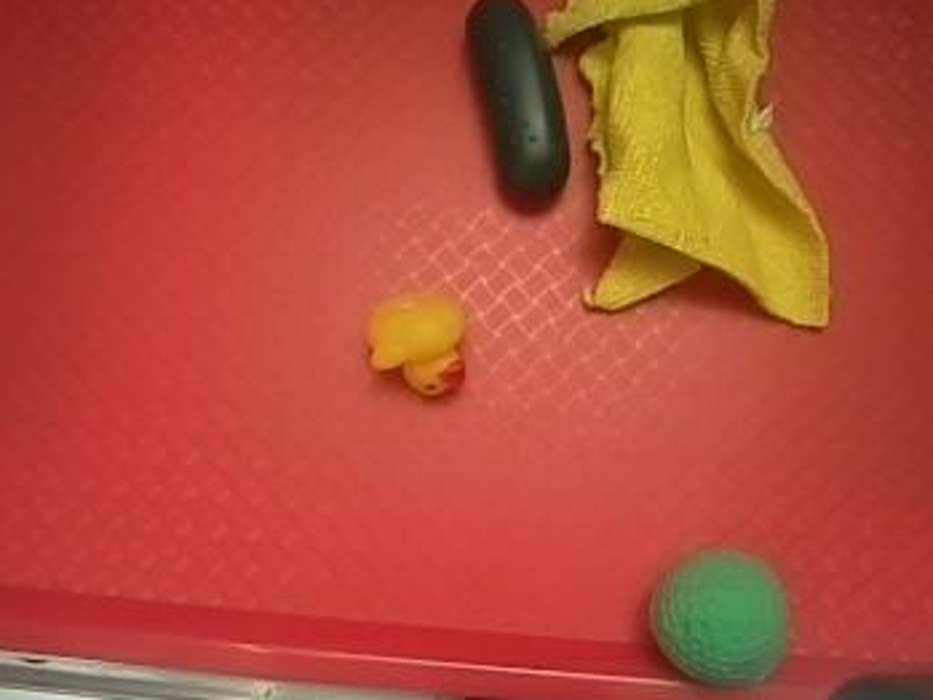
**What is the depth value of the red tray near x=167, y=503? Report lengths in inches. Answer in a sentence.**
In camera coordinates, the red tray near x=167, y=503 has a depth of 11.3 inches.

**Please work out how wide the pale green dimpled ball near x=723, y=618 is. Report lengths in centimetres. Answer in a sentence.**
Measured across, the pale green dimpled ball near x=723, y=618 comes to 4.1 centimetres.

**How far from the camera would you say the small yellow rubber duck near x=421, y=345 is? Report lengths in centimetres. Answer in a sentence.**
The range from the camera to the small yellow rubber duck near x=421, y=345 is 28.0 centimetres.

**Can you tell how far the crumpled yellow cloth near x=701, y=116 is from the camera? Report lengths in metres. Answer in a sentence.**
The crumpled yellow cloth near x=701, y=116 sits 0.289 metres from the camera.

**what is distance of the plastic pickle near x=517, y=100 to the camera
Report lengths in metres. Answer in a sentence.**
Along the camera's viewing axis, the plastic pickle near x=517, y=100 is 0.284 metres out.

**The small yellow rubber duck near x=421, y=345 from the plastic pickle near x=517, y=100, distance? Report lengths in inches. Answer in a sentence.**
The Euclidean distance from the small yellow rubber duck near x=421, y=345 to the plastic pickle near x=517, y=100 measures 3.4 inches.

